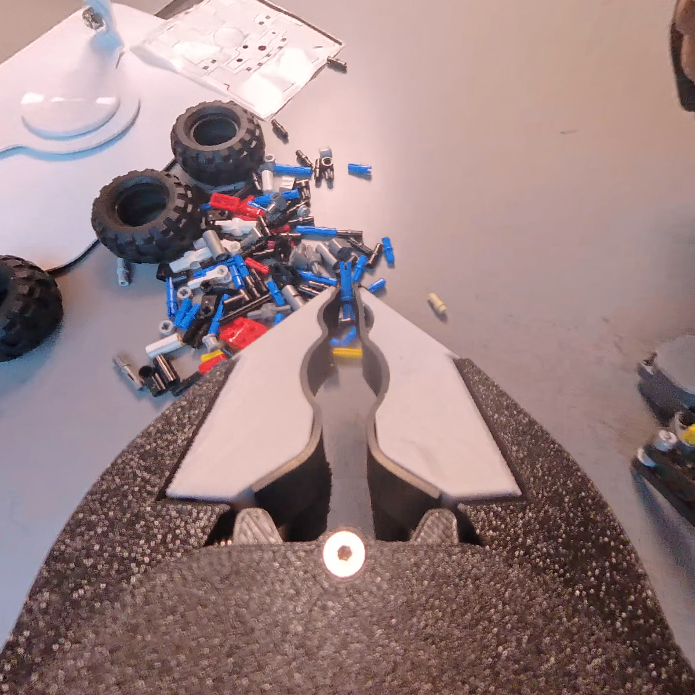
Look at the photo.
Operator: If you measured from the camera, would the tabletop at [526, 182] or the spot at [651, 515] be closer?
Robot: Pretty sure it's the spot at [651, 515].
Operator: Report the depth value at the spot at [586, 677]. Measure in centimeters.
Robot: Estimated at 4.3 cm.
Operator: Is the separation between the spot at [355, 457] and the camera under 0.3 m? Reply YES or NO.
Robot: YES.
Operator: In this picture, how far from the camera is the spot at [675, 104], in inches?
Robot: Maybe 9.9 in.
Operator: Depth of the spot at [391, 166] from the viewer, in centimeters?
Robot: Roughly 23.2 cm from the viewpoint.
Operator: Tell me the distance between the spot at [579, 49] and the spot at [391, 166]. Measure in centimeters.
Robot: That's roughly 20.4 cm.
